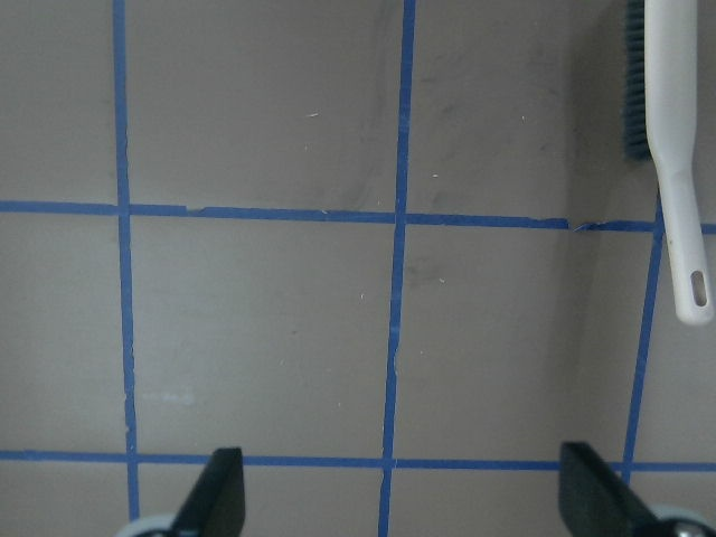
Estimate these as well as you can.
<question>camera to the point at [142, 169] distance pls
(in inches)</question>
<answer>17.8 in</answer>
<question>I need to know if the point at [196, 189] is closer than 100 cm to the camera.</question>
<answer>Yes</answer>
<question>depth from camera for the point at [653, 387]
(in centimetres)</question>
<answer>49.8 cm</answer>
